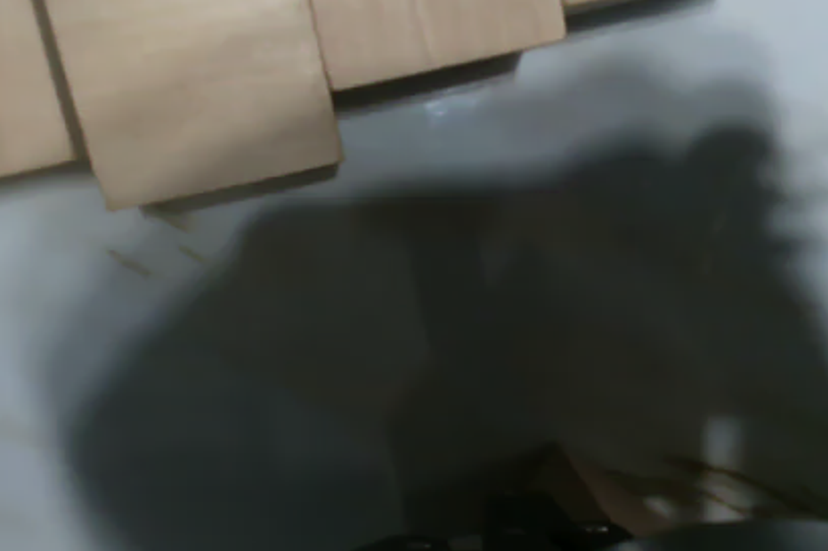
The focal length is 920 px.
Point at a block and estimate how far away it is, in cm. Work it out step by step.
Position in the image: (180, 13)
Endpoints: (74, 91), (314, 38)
Size in pixels = √((314 - 74)² + (91 - 38)²) = 246 px
Real size ≈ 4.9 cm
Distance from the camera = focal length · real size / size in pixels = 920 · 4.9 / 246 = 18.3 cm
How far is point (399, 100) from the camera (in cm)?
23.2
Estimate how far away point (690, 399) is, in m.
0.250
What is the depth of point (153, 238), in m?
0.237
